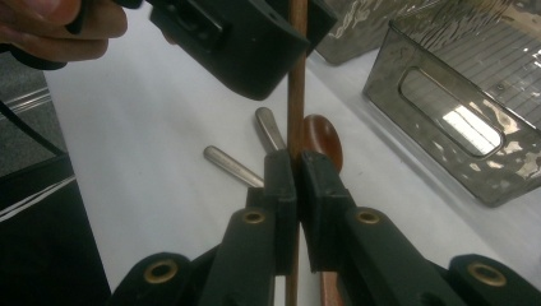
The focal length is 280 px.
1. ok so the point at column 514, row 189 and the point at column 33, row 223, which one is further away from the camera in this shot
The point at column 33, row 223
2. So how far away from us is the point at column 355, row 120 in this picture? Say it as you would aloud.
Two hundred sixty millimetres
3. How much is the distance from the point at column 424, row 121 to the point at column 66, row 249? Say it as you would aloud.
Three hundred twenty-three millimetres
4. Would you say the point at column 115, row 140 lies more than 400 millimetres from where the camera is? Write 1 for yes and 0 for no.
0
